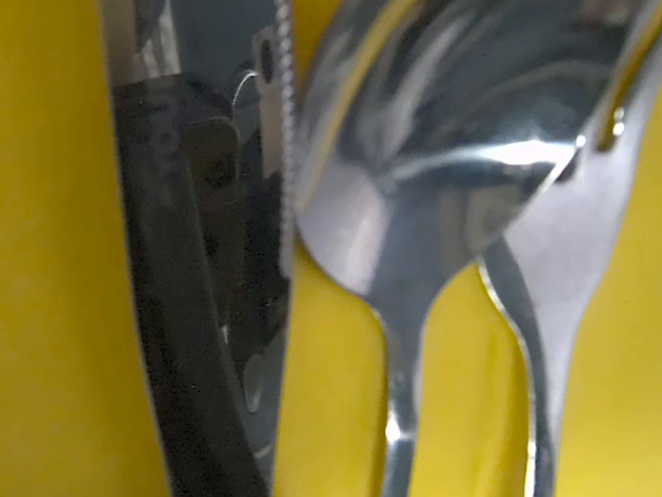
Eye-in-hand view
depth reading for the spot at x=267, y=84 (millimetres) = 63
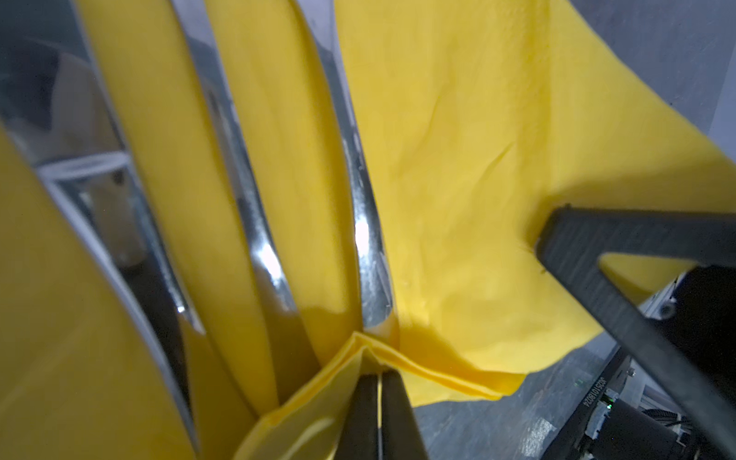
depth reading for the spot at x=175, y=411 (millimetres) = 68
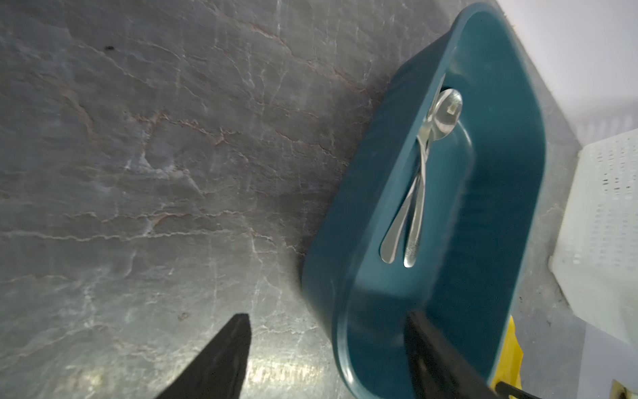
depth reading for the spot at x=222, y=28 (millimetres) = 132
